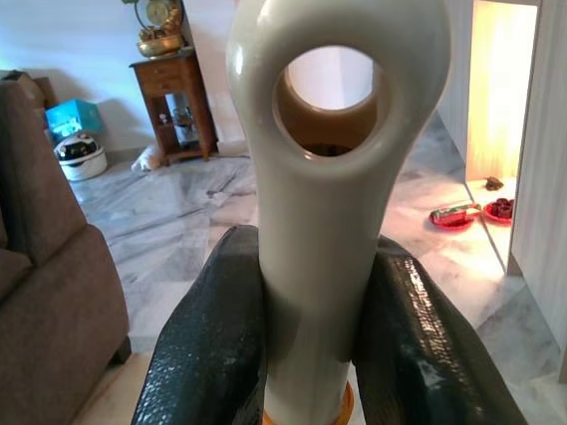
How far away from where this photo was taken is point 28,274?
0.843 m

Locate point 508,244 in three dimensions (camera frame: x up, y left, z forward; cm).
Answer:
(-10.5, -73.9, 133.6)

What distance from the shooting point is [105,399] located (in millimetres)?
1102

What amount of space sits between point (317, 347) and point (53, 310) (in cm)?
96.0

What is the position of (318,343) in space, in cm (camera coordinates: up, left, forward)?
(-2.6, -0.7, 7.9)

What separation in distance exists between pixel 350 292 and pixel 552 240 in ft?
3.406

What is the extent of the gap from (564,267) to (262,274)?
3.280ft

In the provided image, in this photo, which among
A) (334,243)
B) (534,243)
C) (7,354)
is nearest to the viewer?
(334,243)

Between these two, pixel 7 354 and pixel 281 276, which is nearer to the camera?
pixel 281 276

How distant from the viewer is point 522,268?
1.122 meters

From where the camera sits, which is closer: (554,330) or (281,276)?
(281,276)

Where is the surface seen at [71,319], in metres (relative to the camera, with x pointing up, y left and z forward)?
(-0.248, 0.490, 0.912)

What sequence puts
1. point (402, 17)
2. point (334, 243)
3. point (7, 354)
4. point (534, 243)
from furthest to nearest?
point (534, 243) → point (7, 354) → point (402, 17) → point (334, 243)

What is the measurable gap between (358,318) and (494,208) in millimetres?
1597

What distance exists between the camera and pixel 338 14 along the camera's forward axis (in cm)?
8.7

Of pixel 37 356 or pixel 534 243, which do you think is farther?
pixel 534 243

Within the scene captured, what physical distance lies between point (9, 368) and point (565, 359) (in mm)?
1163

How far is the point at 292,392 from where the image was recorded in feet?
0.292

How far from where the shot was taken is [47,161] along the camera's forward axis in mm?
902

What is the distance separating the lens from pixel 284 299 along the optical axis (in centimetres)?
7.3

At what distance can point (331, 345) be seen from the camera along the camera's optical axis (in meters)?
0.080

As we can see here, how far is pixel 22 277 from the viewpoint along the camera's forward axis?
0.832 meters

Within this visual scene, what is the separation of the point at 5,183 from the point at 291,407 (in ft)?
3.091
